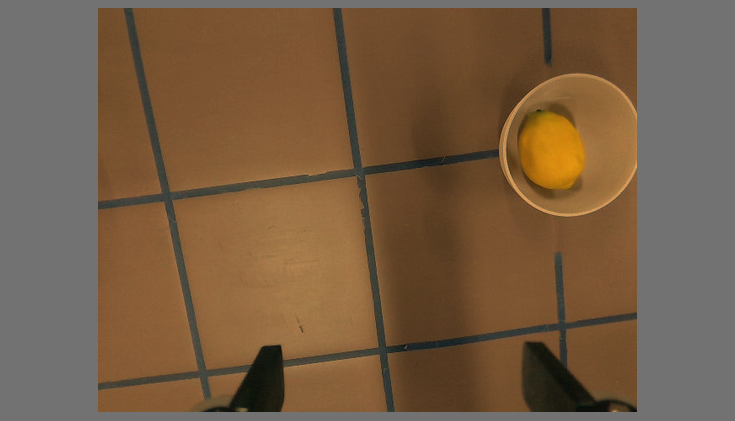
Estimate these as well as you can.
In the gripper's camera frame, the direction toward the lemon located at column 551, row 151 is up.
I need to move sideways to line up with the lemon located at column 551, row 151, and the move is 0.18 metres to the right.
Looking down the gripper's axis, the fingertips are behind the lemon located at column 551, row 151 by 0.28 metres.
